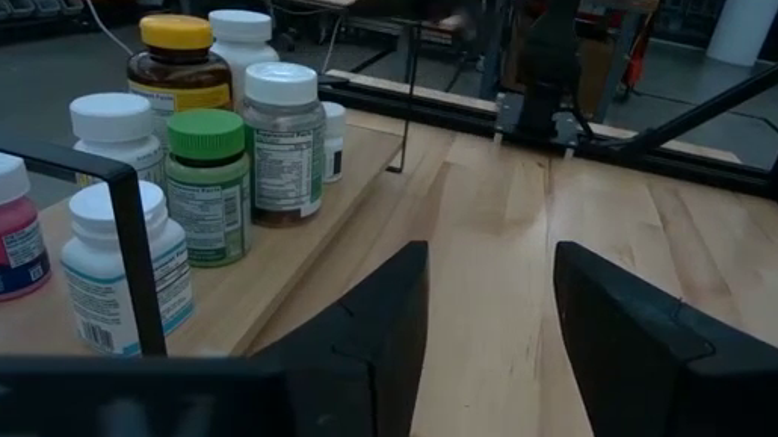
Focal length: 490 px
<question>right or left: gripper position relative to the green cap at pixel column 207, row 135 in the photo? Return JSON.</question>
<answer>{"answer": "right"}</answer>
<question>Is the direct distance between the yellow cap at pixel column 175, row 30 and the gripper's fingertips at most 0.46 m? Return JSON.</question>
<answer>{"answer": true}</answer>
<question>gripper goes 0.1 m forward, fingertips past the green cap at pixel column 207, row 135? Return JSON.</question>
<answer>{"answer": false}</answer>
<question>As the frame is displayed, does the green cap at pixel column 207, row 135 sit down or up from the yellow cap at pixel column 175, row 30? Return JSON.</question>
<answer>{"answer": "down"}</answer>
